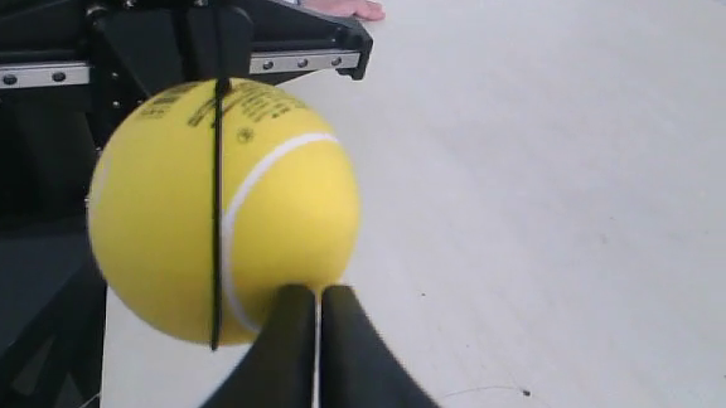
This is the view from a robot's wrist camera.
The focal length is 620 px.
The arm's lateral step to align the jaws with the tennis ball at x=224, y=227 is 0.017m to the left.
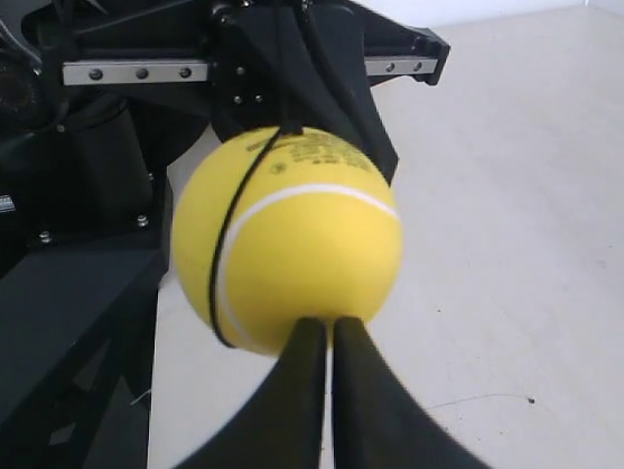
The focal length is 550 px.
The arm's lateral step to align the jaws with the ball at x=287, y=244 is 0.010m to the left.
